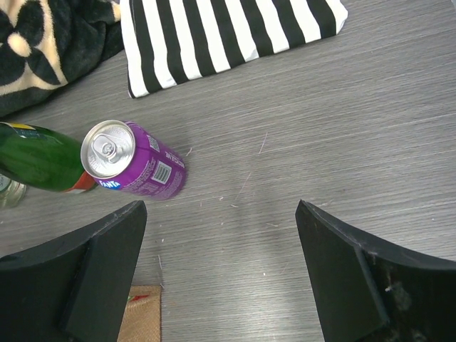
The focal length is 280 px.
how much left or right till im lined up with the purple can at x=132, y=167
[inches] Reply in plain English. For the fingers to line up with the purple can at x=132, y=167, the hand should shift 3 in left.
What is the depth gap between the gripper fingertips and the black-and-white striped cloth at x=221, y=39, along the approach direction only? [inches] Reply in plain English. The black-and-white striped cloth at x=221, y=39 lies ahead of the gripper tips, along the gripper axis, by 11 in.
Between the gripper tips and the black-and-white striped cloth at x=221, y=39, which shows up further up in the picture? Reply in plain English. The black-and-white striped cloth at x=221, y=39 is further up in the picture.
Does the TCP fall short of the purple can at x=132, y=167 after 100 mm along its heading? no
